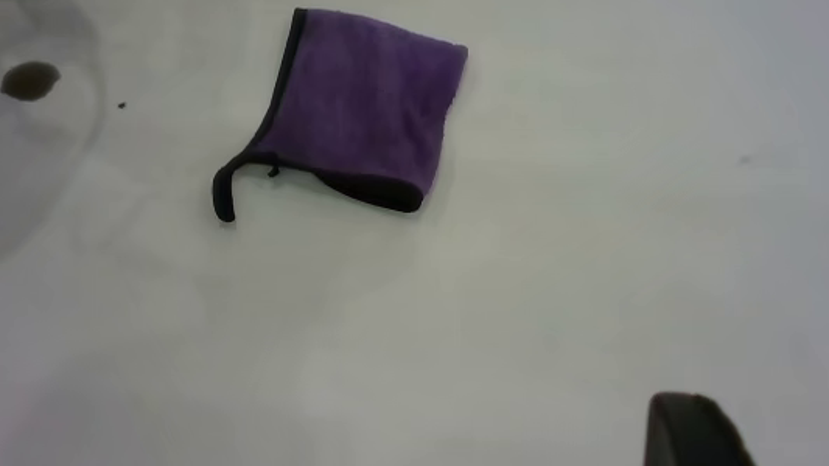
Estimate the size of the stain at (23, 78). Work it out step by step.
Physical size ≈ 3.1 cm
Endpoints: (5, 74), (53, 86)
Apparent size = √((53 − 5)² + (86 − 74)²) = 49 px
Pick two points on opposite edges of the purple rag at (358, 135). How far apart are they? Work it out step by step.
Physical size ≈ 10.6 cm
Endpoints: (267, 111), (437, 157)
Apparent size = √((437 − 267)² + (157 − 111)²) = 176 px
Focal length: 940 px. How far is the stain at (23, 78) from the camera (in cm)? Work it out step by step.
Distance = focal length × physical size ÷ apparent size = 940 × 3.1 ÷ 49 = 59.5 cm
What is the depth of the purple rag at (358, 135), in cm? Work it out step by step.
Distance = focal length × physical size ÷ apparent size = 940 × 10.6 ÷ 176 = 56.6 cm
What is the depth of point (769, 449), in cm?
47.9
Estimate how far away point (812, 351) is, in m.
0.51
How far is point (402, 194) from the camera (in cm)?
53.1
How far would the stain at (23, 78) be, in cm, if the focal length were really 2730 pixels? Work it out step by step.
Distance = focal length × physical size ÷ apparent size = 2730 × 3.1 ÷ 49 = 172.7 cm
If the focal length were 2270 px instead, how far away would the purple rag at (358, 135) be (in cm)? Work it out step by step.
Distance = focal length × physical size ÷ apparent size = 2270 × 10.6 ÷ 176 = 136.7 cm
